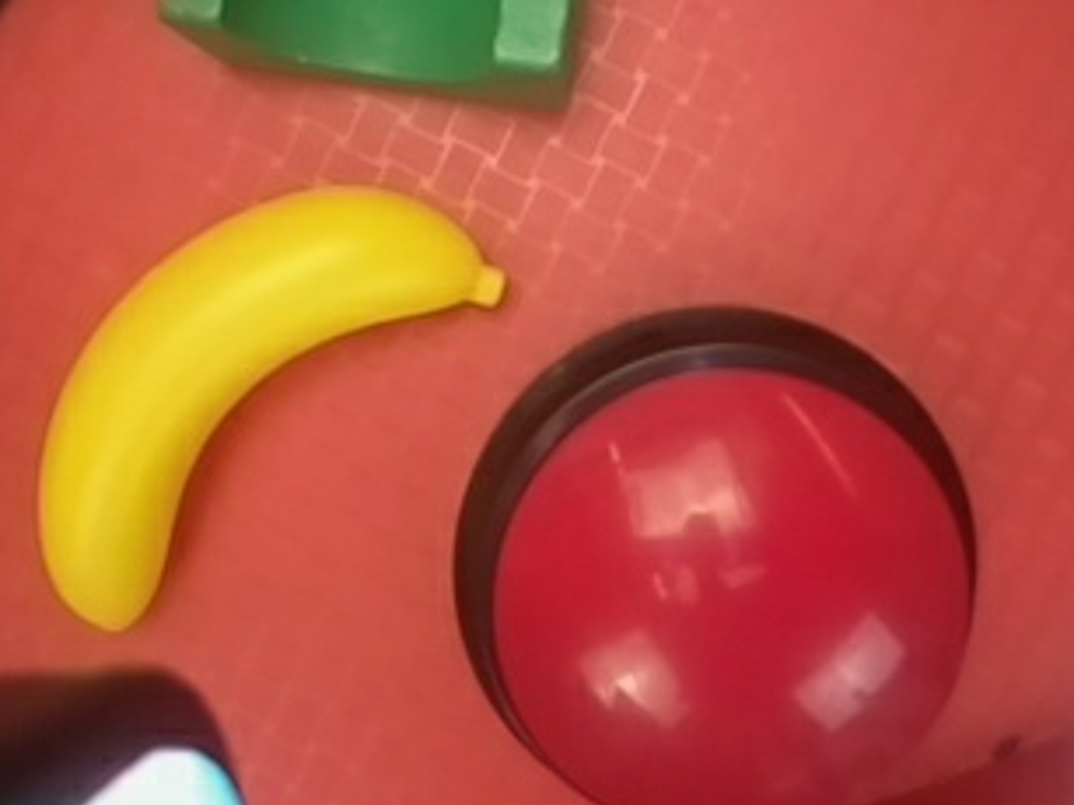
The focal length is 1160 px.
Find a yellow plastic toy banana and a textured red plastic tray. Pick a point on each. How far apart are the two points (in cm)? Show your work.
Yellow plastic toy banana: pixel (306, 271), depth: about 17.9 cm
Textured red plastic tray: pixel (949, 89), depth: about 20.6 cm
Difference in the image plane: about 11.1 cm
Depth difference = 20.6 - 17.9 = 2.7 cm
Straight-line distance = sqrt(difference in the image plane^2 + depth difference^2) = sqrt(11.1^2 + 2.7^2) = 11.4 cm
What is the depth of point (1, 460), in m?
0.197
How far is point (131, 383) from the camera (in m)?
0.177
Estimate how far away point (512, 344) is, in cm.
20.2
